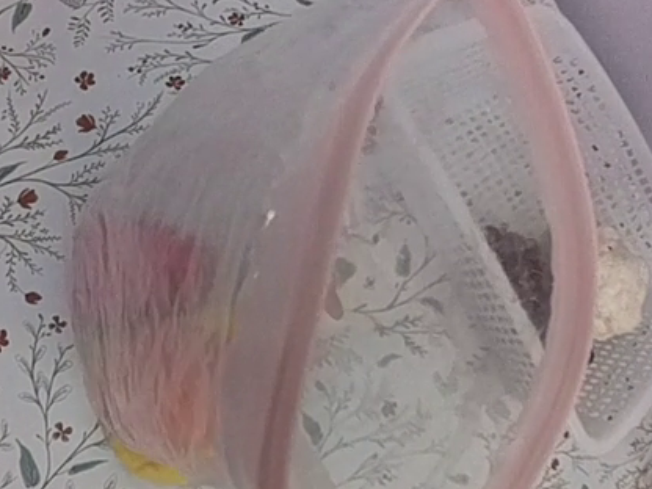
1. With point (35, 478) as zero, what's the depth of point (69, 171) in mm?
Relative to point (35, 478), point (69, 171) is further back by 62mm.
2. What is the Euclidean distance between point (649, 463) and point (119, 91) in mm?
Between point (649, 463) and point (119, 91), the distance is 672mm.
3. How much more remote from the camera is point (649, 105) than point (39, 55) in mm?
Along the depth axis, point (649, 105) lies beyond point (39, 55) by 238mm.
